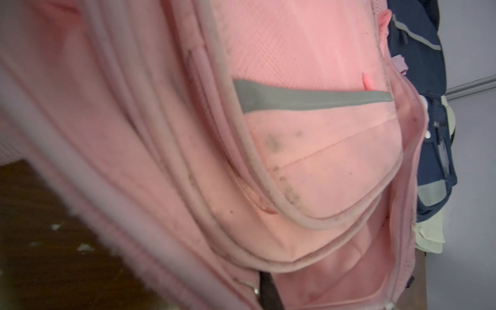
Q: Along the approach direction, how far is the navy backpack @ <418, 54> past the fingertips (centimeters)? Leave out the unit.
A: 29
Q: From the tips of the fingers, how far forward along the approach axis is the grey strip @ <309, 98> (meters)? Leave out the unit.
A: 0.02
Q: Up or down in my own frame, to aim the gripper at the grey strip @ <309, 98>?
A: up
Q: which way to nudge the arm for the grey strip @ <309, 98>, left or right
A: right
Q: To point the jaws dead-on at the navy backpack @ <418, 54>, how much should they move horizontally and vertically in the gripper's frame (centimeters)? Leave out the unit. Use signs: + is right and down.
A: 30, -10
